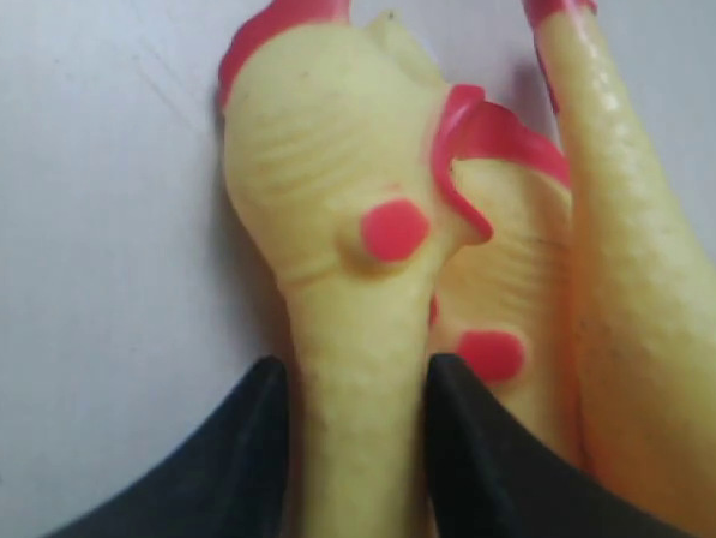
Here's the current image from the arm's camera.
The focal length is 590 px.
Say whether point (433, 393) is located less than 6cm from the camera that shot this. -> no
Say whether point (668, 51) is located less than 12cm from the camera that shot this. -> no
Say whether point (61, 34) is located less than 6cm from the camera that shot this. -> no
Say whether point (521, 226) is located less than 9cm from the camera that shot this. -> no
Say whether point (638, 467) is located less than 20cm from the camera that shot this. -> yes
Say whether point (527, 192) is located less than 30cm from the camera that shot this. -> yes
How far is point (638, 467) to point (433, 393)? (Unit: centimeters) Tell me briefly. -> 5.5cm
